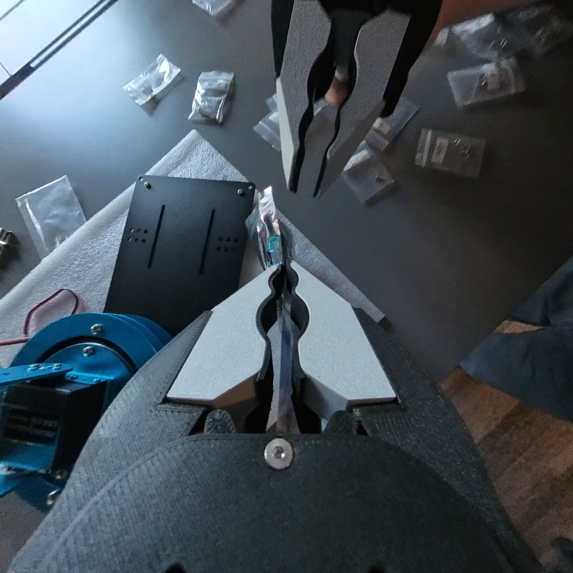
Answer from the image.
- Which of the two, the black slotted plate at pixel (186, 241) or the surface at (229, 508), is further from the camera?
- When the black slotted plate at pixel (186, 241) and the surface at (229, 508) are compared by camera distance, the farther is the black slotted plate at pixel (186, 241).
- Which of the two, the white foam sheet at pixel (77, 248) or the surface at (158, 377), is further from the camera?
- When the white foam sheet at pixel (77, 248) and the surface at (158, 377) are compared by camera distance, the farther is the white foam sheet at pixel (77, 248).
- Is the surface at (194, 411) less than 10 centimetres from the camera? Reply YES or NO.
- YES
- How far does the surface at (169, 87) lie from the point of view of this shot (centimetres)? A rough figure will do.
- The range from the camera to the surface at (169, 87) is 28 centimetres.
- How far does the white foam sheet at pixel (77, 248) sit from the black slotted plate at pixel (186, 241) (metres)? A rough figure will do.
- Going straight from the black slotted plate at pixel (186, 241) to the white foam sheet at pixel (77, 248) covers 0.12 metres.
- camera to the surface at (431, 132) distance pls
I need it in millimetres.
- In this image, the depth of the surface at (431, 132) is roughly 240 millimetres.
